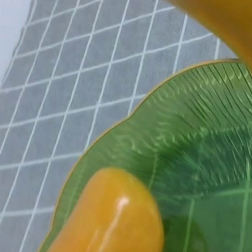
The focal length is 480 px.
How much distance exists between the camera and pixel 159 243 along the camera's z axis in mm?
298

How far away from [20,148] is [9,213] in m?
0.076

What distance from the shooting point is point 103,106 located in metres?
0.459

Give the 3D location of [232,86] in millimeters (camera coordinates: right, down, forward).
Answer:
(73, -27, 328)

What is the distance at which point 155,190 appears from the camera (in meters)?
0.345

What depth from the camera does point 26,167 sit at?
1.576ft

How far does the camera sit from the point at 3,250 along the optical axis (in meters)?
0.429

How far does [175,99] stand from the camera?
1.134 feet

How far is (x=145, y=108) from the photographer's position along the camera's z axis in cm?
35.7

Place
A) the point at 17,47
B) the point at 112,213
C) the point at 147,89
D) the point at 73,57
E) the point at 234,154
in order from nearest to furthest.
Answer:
the point at 112,213 → the point at 234,154 → the point at 147,89 → the point at 73,57 → the point at 17,47

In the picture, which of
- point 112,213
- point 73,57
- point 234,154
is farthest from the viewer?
point 73,57

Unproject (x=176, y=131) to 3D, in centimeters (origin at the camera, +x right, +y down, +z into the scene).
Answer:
(3.6, 0.4, 35.0)

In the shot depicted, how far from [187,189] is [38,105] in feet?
0.791

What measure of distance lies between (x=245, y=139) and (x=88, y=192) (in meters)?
0.114

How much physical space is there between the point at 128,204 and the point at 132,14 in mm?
279

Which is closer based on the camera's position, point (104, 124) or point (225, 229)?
point (225, 229)

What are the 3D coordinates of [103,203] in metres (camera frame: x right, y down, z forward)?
(-0.014, 0.047, 0.298)

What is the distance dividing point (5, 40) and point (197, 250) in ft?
1.349

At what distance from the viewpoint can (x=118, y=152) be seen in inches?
13.86

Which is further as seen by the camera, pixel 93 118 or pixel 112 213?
pixel 93 118

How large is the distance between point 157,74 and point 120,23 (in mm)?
112

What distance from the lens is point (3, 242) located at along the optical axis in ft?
1.431
